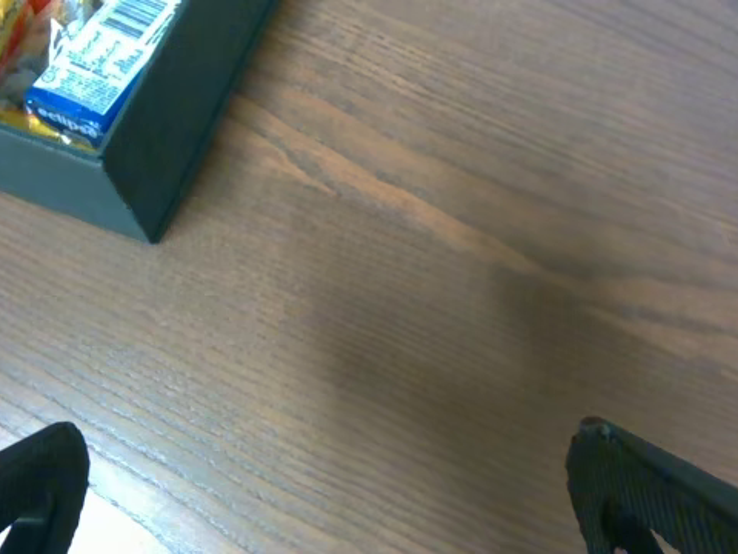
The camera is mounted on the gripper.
Question: If the white barcode packet at (76, 97) were pushed to the left in the image, would it end up nearer the photo's centre?
Answer: no

Question: If the white barcode packet at (76, 97) were pushed directly away from the centre of the photo, which way would it move in the image, left or right?
Answer: left

